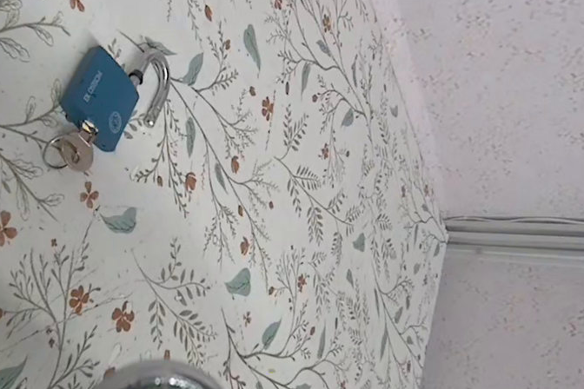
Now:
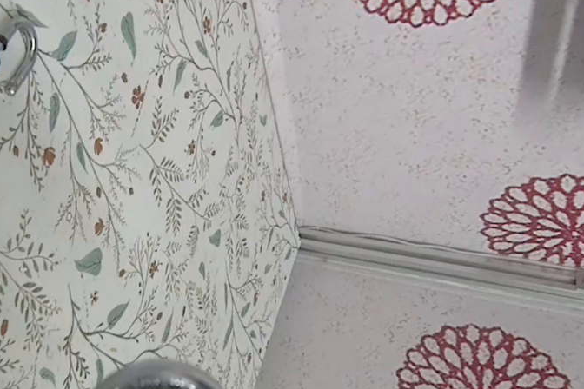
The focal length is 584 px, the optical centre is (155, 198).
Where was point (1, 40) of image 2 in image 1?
[137, 74]
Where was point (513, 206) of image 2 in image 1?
out of view
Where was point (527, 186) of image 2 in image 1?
out of view
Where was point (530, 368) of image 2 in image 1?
out of view
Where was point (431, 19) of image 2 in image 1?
out of view
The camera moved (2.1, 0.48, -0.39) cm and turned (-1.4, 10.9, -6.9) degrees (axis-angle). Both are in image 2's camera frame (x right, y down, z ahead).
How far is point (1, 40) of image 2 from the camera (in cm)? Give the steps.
In image 1: (137, 74)
Lens distortion: small, but non-square pixels can throw off triangulation
Estimated depth: about 31.7 cm
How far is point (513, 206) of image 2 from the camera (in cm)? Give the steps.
In image 1: out of view, so can't triangulate
Estimated depth: about 75.3 cm
